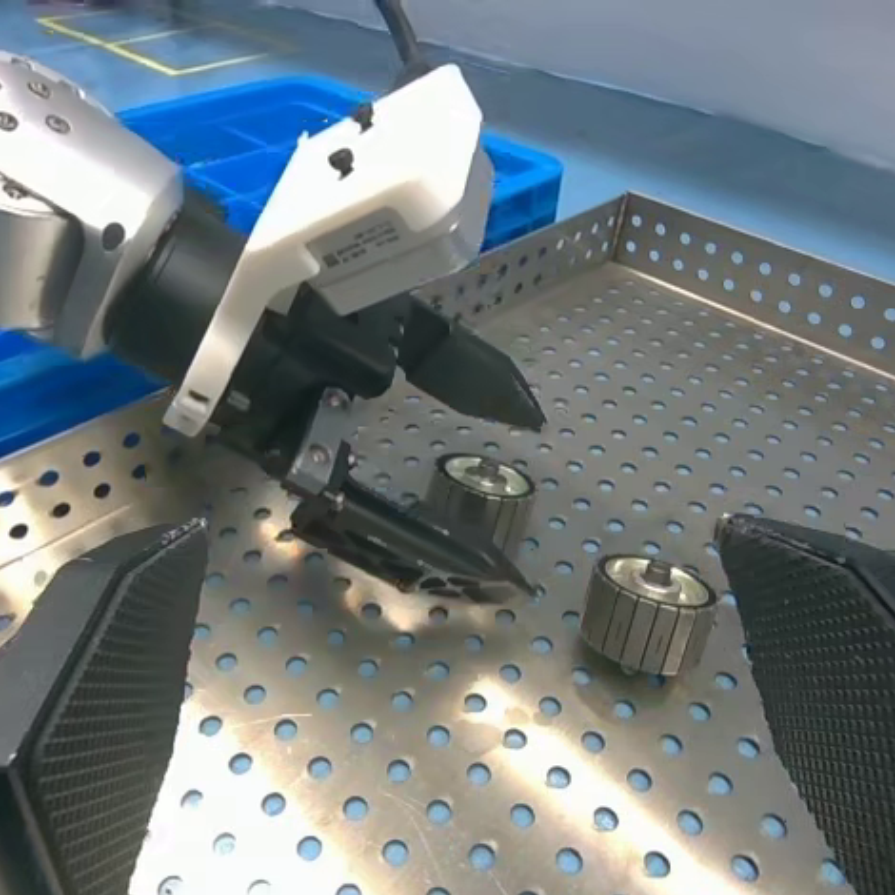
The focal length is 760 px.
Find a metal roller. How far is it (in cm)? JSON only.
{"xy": [648, 614], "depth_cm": 21.0}
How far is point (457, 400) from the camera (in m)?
0.279
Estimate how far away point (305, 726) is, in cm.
21.4
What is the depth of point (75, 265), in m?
0.195
